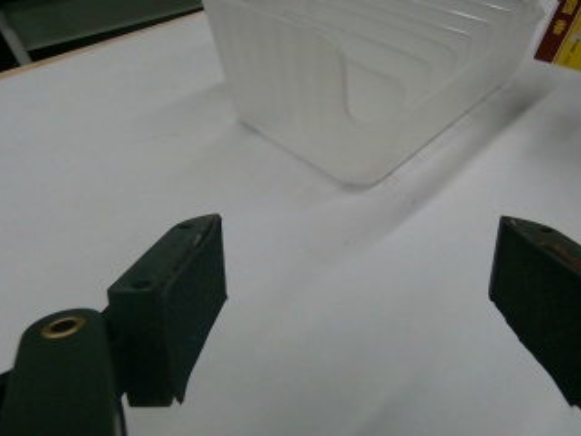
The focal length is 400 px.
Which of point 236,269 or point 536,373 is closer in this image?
point 536,373

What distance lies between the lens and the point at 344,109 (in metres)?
0.193

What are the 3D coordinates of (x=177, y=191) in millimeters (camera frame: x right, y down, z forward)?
(-69, -16, 249)

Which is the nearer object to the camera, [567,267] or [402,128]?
[567,267]

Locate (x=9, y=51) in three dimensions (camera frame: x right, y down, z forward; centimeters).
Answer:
(-96.2, -57.2, 142.4)

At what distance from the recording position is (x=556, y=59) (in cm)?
23.7

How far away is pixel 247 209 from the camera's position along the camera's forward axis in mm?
235

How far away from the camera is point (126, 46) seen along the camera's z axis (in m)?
0.399

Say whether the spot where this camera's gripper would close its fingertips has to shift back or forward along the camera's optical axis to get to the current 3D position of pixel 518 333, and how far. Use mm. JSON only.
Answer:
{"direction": "back", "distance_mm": 24}

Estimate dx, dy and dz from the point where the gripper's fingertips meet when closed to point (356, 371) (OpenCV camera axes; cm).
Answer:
(1.0, 5.7, 5.3)

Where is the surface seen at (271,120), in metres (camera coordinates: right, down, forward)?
(-0.012, -0.062, 0.255)

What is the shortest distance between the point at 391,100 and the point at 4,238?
0.885ft

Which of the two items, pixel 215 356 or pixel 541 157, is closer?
pixel 215 356

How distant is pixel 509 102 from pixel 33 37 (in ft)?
5.523

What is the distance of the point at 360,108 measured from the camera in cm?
29.9

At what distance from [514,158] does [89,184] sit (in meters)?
0.277

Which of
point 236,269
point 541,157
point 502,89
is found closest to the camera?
point 236,269

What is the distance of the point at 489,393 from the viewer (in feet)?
0.507

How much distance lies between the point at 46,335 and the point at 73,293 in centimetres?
15.4

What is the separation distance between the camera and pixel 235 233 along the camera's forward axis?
0.223 metres

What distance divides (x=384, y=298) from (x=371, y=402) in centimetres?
4.9

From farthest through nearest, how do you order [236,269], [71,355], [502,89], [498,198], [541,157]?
1. [502,89]
2. [541,157]
3. [498,198]
4. [236,269]
5. [71,355]

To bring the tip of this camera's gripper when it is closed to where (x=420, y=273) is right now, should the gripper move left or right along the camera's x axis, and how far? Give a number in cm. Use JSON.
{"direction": "right", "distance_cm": 4.8}

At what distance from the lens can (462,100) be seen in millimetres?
266

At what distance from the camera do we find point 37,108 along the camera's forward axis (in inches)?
12.82

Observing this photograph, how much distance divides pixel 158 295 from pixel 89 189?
215 millimetres

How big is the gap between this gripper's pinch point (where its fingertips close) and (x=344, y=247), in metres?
0.099
